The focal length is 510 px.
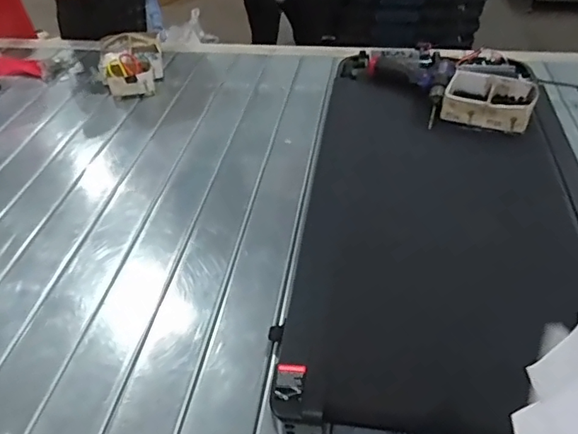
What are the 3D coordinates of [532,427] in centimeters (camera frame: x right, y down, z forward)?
(16.3, 14.1, 33.9)

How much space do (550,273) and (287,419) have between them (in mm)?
472

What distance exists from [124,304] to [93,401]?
0.593ft

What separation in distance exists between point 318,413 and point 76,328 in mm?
438

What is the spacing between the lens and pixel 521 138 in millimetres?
1063

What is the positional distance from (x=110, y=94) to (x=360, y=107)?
72.1cm

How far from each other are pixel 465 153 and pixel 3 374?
932 mm

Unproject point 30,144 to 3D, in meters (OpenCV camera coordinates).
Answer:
(-0.639, -0.179, 1.253)

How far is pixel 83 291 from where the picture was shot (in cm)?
87.8

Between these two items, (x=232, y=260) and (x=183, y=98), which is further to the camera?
(x=183, y=98)

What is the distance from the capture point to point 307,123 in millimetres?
1287

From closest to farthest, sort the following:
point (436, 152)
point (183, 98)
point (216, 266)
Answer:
1. point (216, 266)
2. point (436, 152)
3. point (183, 98)

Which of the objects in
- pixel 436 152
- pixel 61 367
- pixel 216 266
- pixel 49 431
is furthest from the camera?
pixel 436 152

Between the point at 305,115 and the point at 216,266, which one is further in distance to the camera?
the point at 305,115

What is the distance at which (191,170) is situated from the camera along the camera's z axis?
1170 millimetres

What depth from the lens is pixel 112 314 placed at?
0.838m

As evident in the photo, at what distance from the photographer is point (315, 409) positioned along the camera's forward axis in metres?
0.616

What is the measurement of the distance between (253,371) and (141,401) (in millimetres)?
164

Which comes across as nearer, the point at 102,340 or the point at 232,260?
the point at 102,340

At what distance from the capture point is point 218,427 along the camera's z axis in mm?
674

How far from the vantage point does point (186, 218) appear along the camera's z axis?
3.419 feet

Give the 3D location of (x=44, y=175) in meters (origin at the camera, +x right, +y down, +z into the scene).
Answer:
(-0.563, -0.093, 1.164)

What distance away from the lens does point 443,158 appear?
1.072m
